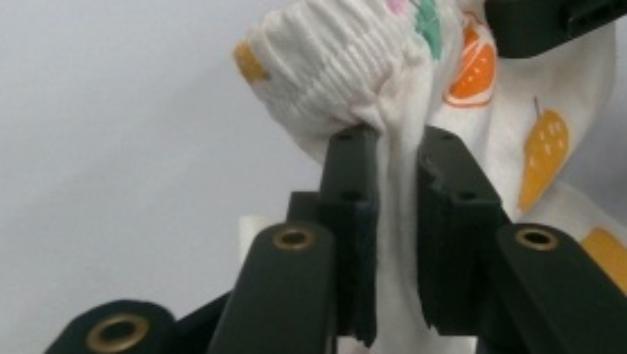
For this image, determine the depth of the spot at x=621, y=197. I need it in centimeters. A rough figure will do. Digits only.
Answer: 22
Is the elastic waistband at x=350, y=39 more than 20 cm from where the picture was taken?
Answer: Nope.
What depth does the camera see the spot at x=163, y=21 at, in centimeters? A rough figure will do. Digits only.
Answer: 23
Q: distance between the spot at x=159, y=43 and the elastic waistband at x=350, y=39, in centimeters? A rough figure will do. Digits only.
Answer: 15
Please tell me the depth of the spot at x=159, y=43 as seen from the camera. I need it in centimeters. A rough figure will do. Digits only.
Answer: 23
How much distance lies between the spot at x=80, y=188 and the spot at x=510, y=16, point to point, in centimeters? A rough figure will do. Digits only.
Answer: 15
